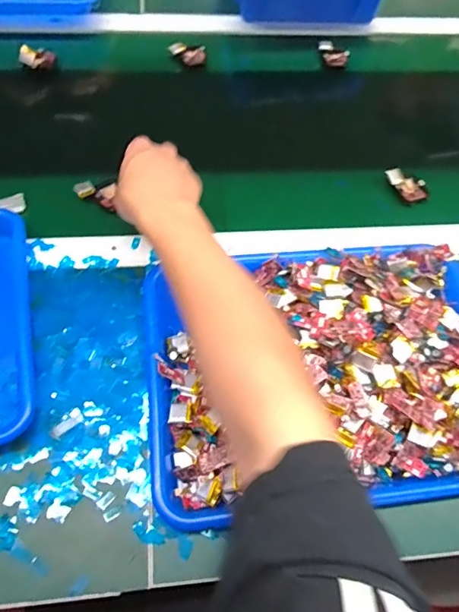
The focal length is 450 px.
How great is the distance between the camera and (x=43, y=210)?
0.516m

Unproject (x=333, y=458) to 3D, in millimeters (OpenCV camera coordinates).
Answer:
(57, 84, 246)

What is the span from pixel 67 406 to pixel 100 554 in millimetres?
128

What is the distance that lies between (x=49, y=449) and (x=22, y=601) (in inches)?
4.41

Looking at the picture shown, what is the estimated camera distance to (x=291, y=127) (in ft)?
3.467

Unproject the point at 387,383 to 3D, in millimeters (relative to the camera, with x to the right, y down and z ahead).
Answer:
(136, 66, 384)

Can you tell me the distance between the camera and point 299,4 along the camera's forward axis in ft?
2.274

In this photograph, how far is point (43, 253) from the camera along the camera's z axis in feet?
1.589

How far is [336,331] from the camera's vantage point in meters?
0.398

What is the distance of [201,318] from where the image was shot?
334 millimetres

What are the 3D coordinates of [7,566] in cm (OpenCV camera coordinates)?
(-17.5, 20.6, 35.2)

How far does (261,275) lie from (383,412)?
0.174 meters

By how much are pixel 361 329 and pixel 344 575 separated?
0.779ft

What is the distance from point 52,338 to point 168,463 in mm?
169

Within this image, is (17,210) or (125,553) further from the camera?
(17,210)

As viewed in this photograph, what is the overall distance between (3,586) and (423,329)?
0.417 m

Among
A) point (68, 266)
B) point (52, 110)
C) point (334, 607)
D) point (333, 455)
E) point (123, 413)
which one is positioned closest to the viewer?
point (334, 607)

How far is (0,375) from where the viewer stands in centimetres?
41.5

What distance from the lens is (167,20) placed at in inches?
28.22

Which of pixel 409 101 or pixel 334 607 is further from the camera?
pixel 409 101

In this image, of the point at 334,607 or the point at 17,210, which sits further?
the point at 17,210

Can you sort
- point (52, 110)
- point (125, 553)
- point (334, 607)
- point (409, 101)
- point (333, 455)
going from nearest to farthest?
1. point (334, 607)
2. point (333, 455)
3. point (125, 553)
4. point (52, 110)
5. point (409, 101)

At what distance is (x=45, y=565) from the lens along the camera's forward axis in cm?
35.3
